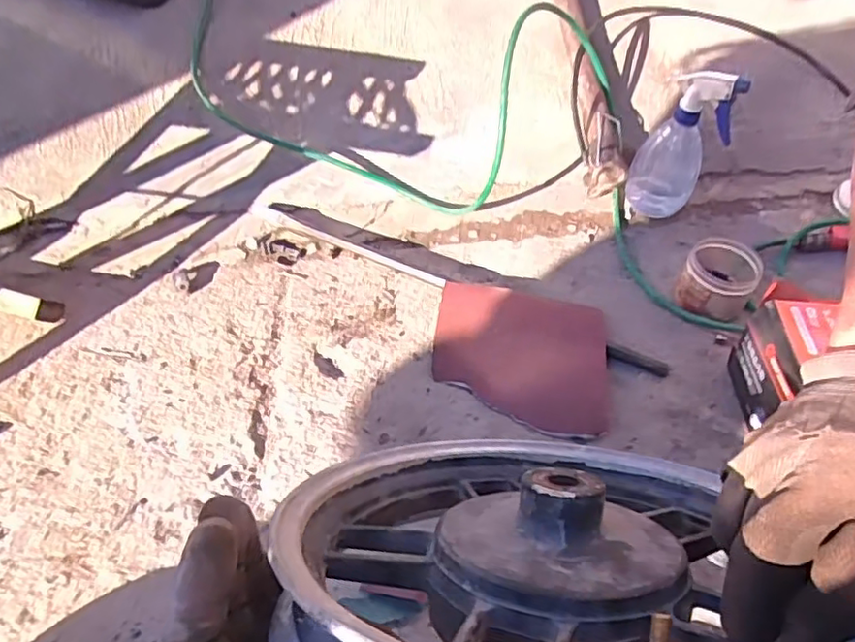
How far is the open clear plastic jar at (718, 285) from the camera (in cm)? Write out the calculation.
Edges: (734, 240), (709, 318)
Physical size ≈ 9.8 cm
Size in the image = √((734 − 709)² + (318 − 240)²) = 82 px
Focal length ≈ 620 px
Depth = focal length × physical size / size in the image = 620 × 9.8 / 82 = 74.1 cm
